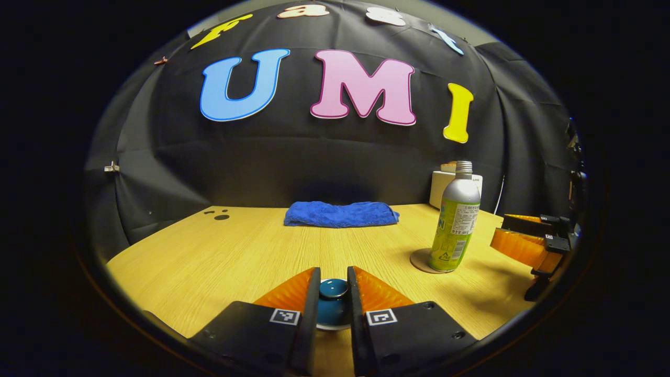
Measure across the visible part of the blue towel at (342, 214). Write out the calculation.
True size ~ 32.5 cm
Endpoints: (286, 214), (399, 215)
Apparent size = sqrt((399 - 286)**2 + (215 - 214)**2) = 113 px
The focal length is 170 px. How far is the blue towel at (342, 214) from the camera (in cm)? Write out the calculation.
Distance from the camera = focal length * true size / apparent size = 170 * 32.5 / 113 = 48.9 cm
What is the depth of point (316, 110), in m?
0.458
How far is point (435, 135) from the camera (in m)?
0.520
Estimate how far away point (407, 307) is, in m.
0.065
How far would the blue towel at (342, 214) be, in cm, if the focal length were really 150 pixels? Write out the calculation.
Distance from the camera = focal length * true size / apparent size = 150 * 32.5 / 113 = 43.1 cm
